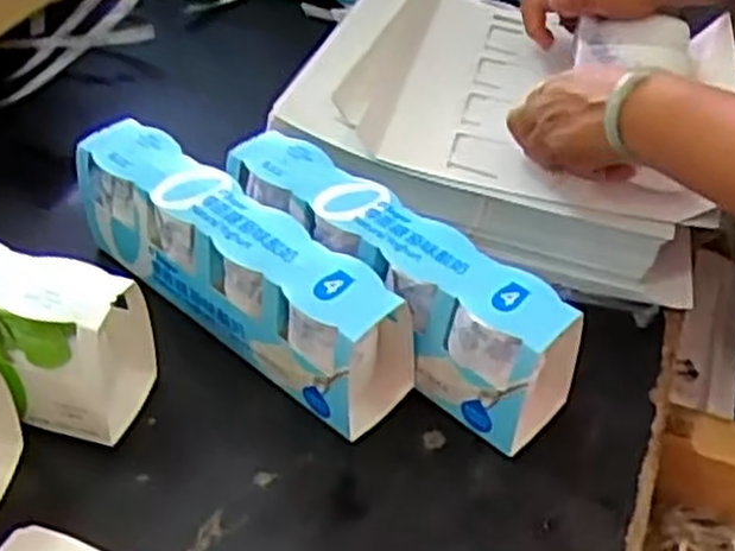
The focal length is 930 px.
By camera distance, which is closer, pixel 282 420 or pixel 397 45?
pixel 282 420

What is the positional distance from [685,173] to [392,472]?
25.8 cm

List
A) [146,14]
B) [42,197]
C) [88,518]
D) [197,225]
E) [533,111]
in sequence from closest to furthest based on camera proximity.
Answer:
[88,518], [197,225], [533,111], [42,197], [146,14]

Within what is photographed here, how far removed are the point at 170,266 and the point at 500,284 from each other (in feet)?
0.755

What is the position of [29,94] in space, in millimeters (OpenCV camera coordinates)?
(-310, -166, 867)

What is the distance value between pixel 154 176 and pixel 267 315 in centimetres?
12.8

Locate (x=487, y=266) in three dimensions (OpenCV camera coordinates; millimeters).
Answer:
(75, -6, 576)

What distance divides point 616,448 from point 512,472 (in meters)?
0.077

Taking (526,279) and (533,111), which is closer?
(526,279)

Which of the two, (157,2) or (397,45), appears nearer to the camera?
(397,45)

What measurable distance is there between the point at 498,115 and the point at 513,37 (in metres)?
0.155

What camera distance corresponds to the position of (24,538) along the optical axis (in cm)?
53.0

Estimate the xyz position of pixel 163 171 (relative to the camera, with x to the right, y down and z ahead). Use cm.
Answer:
(-13.8, -7.0, 63.4)

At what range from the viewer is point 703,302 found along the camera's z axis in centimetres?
83.9

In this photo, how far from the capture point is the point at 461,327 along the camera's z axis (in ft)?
1.839

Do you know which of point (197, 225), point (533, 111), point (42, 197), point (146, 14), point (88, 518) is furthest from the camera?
point (146, 14)

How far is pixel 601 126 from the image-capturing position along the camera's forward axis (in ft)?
1.994

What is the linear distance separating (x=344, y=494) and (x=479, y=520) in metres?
0.083

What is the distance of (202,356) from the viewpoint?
645 mm

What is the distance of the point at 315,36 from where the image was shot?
3.326ft

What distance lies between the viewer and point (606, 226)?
675 mm

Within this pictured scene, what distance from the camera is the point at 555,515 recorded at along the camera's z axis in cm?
55.6

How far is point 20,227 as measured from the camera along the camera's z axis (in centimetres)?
72.2
